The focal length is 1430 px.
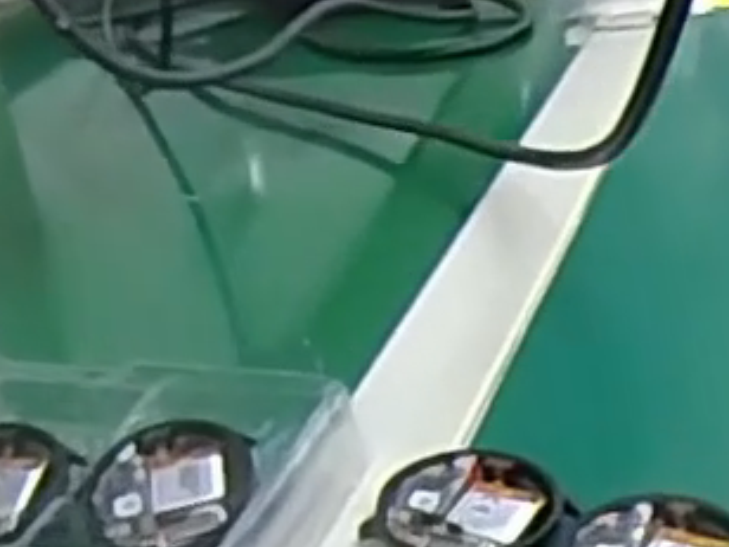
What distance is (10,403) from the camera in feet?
1.42

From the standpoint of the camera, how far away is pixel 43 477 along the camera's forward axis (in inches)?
15.72

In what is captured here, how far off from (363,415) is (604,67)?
0.33 metres

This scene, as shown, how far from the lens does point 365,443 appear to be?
0.40 metres

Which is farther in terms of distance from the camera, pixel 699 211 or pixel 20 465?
pixel 699 211

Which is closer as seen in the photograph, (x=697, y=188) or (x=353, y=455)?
(x=353, y=455)

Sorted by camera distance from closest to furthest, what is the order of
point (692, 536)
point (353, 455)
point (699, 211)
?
point (692, 536)
point (353, 455)
point (699, 211)

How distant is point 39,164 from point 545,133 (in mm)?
483

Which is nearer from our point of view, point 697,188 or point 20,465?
point 20,465

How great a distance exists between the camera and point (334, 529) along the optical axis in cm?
36.2

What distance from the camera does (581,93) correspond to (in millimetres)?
683

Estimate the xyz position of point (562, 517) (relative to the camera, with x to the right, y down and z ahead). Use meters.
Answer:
(0.048, 0.059, 0.350)

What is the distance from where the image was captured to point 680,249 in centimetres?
75.6

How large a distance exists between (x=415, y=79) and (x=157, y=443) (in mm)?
377

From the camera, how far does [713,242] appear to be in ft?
2.48

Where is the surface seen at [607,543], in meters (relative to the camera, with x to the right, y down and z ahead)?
(0.057, 0.063, 0.338)

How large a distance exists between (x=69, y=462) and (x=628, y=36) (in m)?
0.40

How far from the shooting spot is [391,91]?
0.72 m

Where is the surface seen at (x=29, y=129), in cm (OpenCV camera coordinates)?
(-24.2, -10.4, 102.3)

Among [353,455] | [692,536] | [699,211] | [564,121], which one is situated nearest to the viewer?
[692,536]

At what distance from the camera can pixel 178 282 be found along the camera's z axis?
43.35 inches

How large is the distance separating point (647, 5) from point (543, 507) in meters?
0.41
